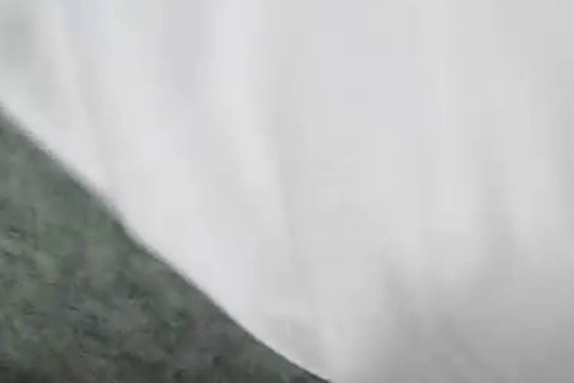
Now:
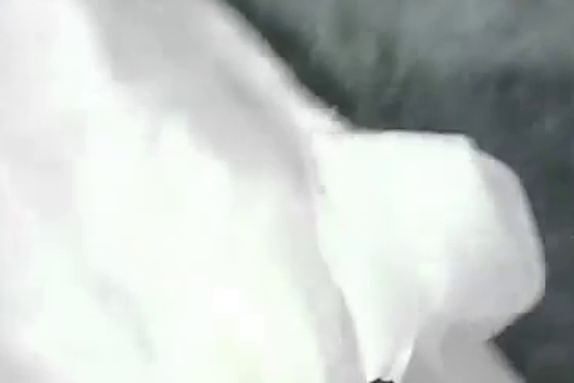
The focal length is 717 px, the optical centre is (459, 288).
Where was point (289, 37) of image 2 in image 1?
out of view
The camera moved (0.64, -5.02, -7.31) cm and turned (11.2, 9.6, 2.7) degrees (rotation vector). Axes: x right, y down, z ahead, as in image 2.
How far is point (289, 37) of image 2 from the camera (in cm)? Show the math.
Same point in image 1: out of view, so can't triangulate
Depth ≈ 14.5 cm
